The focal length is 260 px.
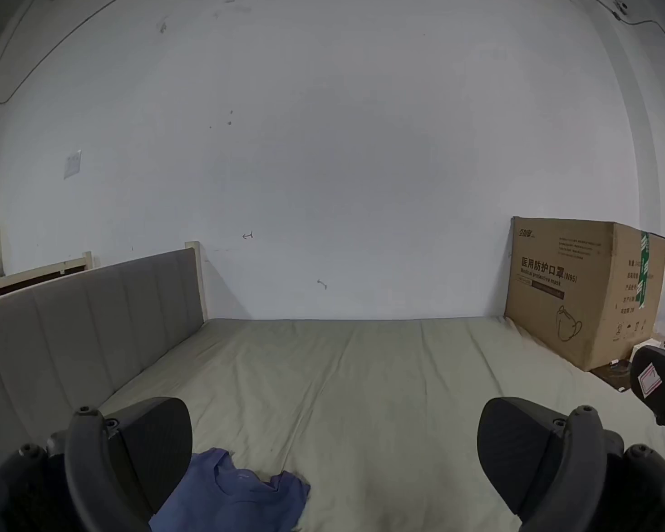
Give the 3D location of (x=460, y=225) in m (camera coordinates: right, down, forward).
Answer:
(0.573, -0.188, 1.067)

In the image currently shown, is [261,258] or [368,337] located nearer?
[368,337]

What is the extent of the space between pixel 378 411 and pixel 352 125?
3.487 ft

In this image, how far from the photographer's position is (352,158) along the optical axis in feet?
3.411

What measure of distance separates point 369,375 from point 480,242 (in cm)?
82.1

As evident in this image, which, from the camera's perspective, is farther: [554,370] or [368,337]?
[368,337]

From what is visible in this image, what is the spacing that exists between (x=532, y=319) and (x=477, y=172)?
699 mm

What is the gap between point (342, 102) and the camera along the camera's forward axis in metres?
0.996

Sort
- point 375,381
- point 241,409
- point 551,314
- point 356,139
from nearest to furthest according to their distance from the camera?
point 241,409, point 375,381, point 551,314, point 356,139

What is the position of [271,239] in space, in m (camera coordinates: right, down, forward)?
(-0.269, -0.116, 1.111)

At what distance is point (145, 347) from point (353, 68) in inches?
54.93

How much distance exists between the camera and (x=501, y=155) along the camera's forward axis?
0.995 metres

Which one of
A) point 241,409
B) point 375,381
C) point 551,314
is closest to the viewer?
point 241,409

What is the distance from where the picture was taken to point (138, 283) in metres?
0.690

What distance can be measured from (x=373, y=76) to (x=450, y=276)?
0.982 metres

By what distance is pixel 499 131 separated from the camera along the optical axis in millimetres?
973

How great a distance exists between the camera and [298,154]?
104.5 centimetres

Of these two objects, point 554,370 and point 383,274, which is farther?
point 383,274

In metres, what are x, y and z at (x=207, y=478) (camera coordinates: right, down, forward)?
(-0.222, 0.369, 0.314)

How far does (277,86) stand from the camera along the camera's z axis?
98.9 centimetres

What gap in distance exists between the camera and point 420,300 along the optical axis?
1.130 m

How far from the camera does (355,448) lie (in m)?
0.417

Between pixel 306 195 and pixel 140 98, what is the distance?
1.185 m
